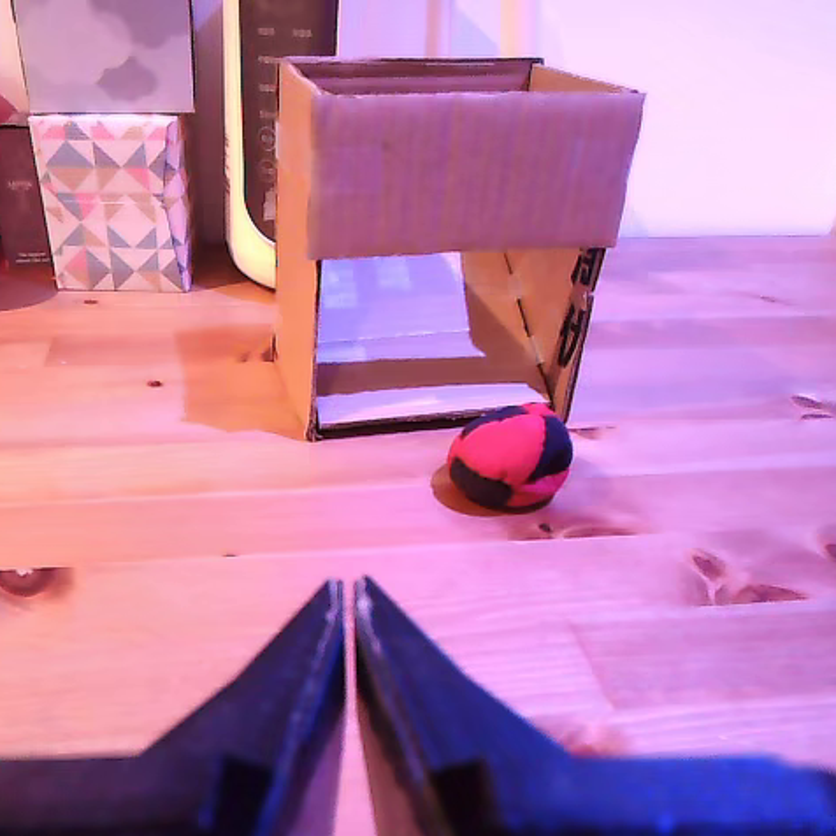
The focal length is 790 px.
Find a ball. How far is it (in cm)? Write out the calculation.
Location: (511, 457)
Edges: (448, 457), (571, 457)
Size in the image = 571 − 448 = 123 px
Physical size ≈ 5.5 cm
Distance from the camera = focal length × physical size / size in the image = 790 × 5.5 / 123 = 35.3 cm
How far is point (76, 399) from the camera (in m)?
0.45
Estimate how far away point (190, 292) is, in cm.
58.0
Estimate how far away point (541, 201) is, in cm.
37.4
